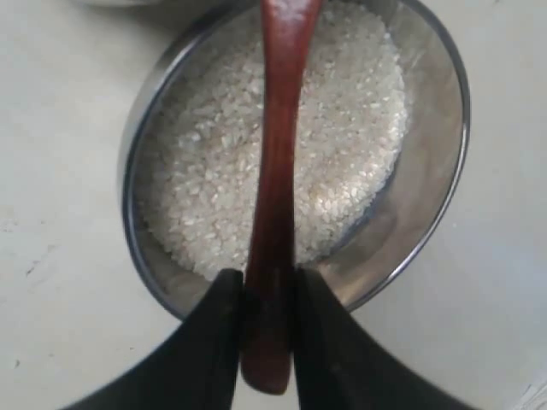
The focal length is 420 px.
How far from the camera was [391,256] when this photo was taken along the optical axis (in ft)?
0.630

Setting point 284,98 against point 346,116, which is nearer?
point 284,98

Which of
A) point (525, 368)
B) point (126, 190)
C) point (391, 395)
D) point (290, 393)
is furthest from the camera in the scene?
point (525, 368)

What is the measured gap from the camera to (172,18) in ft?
0.552

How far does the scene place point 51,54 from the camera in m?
0.156

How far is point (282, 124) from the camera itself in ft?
0.320

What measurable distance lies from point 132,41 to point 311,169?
89mm

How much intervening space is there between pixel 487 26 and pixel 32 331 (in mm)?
286

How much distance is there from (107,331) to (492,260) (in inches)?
11.72

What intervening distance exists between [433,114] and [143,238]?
12.5cm

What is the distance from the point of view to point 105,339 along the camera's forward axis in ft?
0.719

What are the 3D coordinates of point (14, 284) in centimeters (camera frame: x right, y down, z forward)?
(-11.3, 4.3, 18.7)

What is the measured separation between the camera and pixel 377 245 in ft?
0.648

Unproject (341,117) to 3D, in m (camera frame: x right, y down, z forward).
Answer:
(0.029, -0.029, 0.177)

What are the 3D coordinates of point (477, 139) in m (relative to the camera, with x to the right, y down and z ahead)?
(0.134, -0.031, 0.278)

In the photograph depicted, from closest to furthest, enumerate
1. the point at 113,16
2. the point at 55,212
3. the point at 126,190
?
the point at 126,190, the point at 113,16, the point at 55,212

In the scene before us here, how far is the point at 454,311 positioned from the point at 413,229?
210mm

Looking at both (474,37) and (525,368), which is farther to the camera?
(525,368)

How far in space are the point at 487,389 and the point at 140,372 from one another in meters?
0.496

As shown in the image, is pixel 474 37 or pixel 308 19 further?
pixel 474 37

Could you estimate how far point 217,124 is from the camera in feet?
0.492

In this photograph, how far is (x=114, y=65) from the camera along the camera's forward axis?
167 mm

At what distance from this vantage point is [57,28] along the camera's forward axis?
153 millimetres
